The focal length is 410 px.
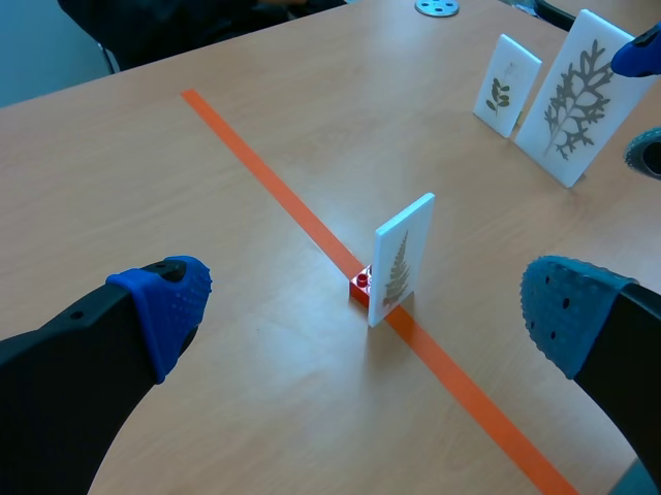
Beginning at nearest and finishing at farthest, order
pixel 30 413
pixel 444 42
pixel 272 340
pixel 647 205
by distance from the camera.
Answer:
1. pixel 30 413
2. pixel 272 340
3. pixel 647 205
4. pixel 444 42

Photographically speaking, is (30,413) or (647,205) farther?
(647,205)

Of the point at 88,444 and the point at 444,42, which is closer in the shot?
the point at 88,444

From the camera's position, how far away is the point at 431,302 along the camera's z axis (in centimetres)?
34.3

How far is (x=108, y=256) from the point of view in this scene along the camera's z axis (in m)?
0.36

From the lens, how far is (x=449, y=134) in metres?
0.46

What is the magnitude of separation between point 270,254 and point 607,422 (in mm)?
294

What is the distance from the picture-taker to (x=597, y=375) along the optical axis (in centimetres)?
8.5

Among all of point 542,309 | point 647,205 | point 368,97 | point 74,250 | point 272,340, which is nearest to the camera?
point 542,309

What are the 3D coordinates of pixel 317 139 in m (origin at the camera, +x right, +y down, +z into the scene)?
(-0.018, -0.128, 0.450)

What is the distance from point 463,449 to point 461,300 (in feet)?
0.39

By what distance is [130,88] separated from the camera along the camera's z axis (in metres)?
0.50

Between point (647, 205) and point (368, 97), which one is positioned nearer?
point (647, 205)

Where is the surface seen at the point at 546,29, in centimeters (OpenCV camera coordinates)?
(32.6, -34.6, 61.4)

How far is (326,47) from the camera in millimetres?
550

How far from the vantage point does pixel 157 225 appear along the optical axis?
382mm

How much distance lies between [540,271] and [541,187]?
0.37m

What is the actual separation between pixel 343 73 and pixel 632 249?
37.9cm

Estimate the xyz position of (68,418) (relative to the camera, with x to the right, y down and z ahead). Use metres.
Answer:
(-0.045, 0.028, 0.068)

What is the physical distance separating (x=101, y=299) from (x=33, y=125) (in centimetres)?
50.9

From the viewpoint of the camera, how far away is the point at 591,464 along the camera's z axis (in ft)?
0.91

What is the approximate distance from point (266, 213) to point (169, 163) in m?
0.13

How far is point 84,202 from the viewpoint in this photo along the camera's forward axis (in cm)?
39.7
